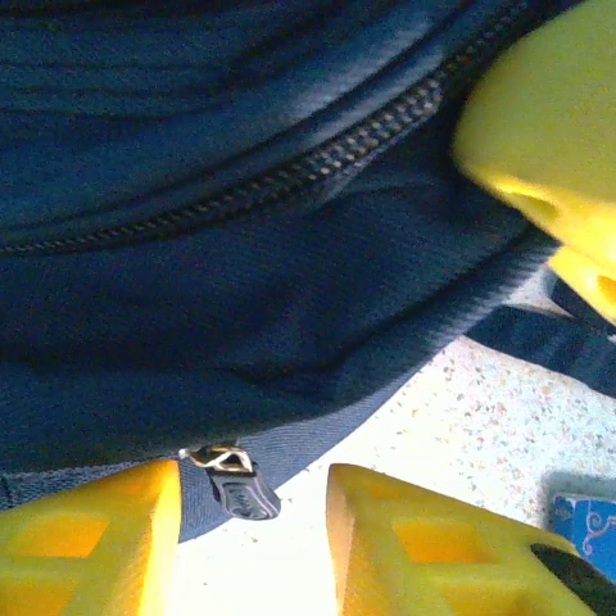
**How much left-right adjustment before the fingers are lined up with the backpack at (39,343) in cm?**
left by 4.1

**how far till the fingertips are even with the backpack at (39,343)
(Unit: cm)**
1.4

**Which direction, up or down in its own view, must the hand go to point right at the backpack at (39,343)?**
up

